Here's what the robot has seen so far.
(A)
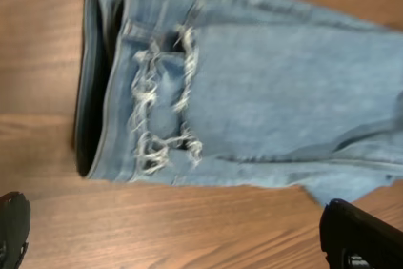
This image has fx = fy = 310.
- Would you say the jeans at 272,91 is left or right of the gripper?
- Right.
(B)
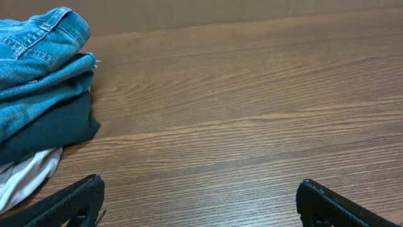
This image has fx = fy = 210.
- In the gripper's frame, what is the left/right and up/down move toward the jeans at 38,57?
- 19.3 centimetres left / 2.7 centimetres up.
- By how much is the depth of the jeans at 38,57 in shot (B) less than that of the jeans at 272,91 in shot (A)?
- 12.9 centimetres.
